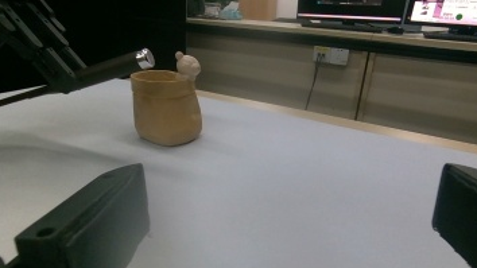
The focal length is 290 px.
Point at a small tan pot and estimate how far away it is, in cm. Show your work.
Position in the image: (167, 116)
Endpoints: (133, 110), (199, 104)
Apparent size = sqrt((199 - 133)^2 + (110 - 104)^2) = 66 px
Actual size ≈ 7.8 cm
Depth = focal length * actual size / apparent size = 290 * 7.8 / 66 = 34.3 cm
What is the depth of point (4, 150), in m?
0.33
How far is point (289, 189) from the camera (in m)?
0.29
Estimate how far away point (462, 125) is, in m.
1.34
